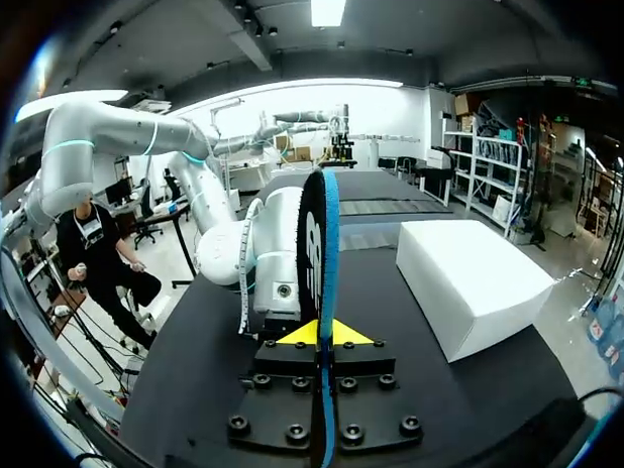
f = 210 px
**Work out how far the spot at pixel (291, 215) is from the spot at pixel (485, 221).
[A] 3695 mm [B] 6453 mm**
A

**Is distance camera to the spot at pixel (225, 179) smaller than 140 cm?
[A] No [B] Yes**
A

